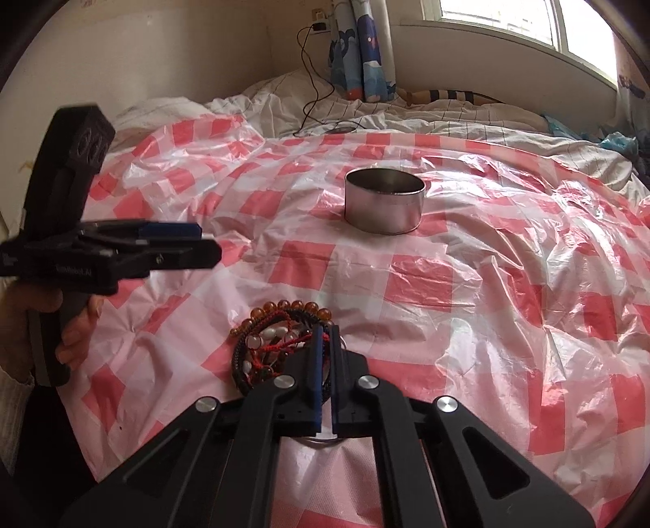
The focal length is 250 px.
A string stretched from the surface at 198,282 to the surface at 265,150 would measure 45.3 cm.
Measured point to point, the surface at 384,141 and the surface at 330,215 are 31.9 cm apart.
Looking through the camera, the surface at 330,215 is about 30.5 cm away.
